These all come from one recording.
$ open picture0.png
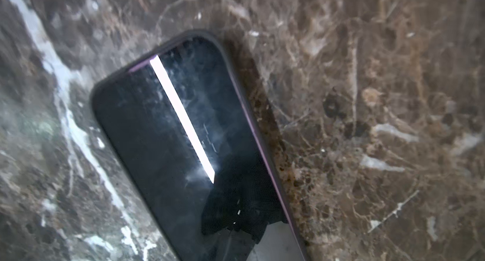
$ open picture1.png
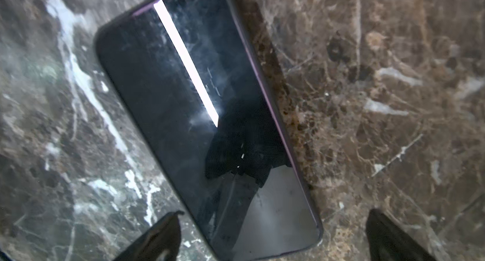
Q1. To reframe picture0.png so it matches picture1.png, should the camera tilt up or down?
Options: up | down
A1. down

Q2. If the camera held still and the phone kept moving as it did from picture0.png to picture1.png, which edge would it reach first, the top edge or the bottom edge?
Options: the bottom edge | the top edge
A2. the top edge

